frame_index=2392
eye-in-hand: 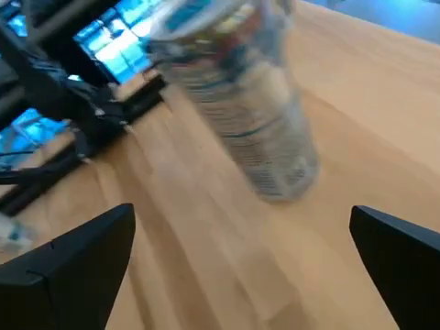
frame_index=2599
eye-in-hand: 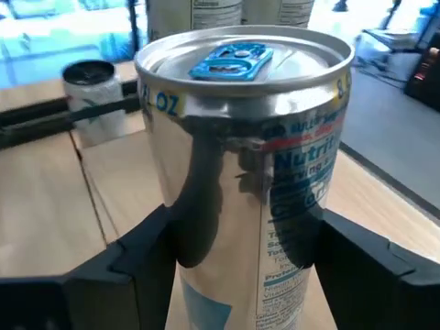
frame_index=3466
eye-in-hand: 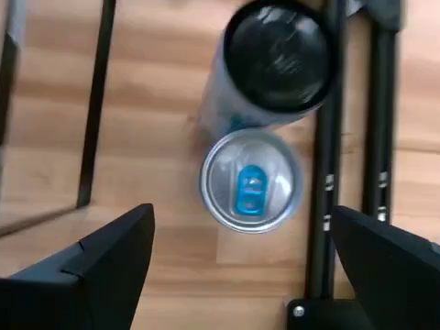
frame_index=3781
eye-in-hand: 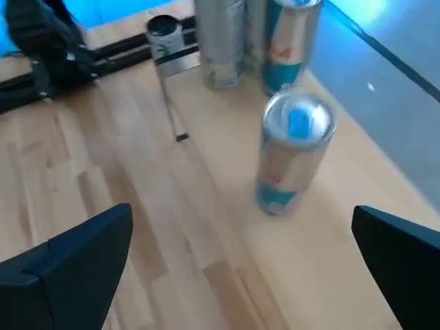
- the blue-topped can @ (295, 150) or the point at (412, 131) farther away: The point at (412, 131)
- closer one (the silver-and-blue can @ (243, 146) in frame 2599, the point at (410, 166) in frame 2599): The silver-and-blue can @ (243, 146) in frame 2599
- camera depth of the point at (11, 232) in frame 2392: 508 mm
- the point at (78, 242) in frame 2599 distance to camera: 339 mm
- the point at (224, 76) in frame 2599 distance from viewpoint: 65 mm
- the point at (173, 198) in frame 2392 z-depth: 458 mm
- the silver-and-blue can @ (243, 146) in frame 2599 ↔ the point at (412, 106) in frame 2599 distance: 2764 mm
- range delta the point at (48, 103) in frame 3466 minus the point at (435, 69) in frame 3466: -57 mm
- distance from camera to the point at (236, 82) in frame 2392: 125 mm
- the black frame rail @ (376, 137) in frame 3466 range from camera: 294 mm
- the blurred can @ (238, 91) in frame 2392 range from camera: 128 mm
